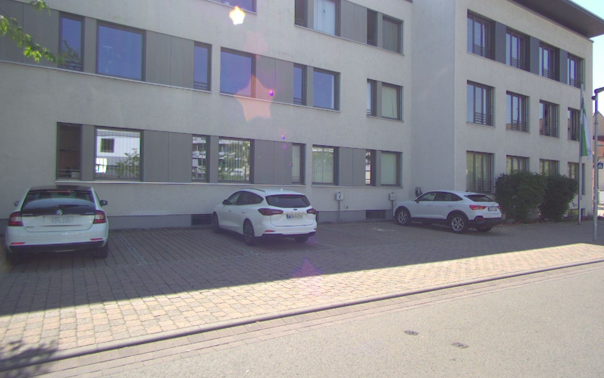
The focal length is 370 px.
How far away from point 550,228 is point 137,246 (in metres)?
15.7

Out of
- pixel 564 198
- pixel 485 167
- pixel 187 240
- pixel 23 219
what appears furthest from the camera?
pixel 564 198

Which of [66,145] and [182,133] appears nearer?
[182,133]

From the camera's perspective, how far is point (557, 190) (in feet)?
63.1

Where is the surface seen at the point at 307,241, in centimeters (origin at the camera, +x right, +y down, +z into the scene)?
(15, 137, 1007)

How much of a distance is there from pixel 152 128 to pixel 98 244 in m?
6.36

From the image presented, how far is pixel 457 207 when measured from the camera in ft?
45.9

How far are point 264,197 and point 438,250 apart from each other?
454 centimetres

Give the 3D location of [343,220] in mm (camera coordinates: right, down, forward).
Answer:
(1771, 1296, 16036)

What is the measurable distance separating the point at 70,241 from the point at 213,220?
534 centimetres

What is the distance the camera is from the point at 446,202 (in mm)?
14403

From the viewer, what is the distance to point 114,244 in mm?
8559

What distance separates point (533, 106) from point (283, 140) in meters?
15.2

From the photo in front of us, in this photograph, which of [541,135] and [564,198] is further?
[564,198]

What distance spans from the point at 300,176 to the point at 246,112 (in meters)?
3.57

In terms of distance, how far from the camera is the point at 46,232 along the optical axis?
6656mm

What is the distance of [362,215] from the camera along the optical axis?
17.8 meters

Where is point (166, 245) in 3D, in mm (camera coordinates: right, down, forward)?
(-3221, 1280, 8787)

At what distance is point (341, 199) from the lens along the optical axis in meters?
17.1

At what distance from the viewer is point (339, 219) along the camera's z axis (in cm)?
1612

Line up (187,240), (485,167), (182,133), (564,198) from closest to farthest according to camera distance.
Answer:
(187,240), (182,133), (485,167), (564,198)

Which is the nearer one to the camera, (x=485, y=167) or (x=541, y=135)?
(x=485, y=167)

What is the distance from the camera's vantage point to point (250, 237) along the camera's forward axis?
380 inches
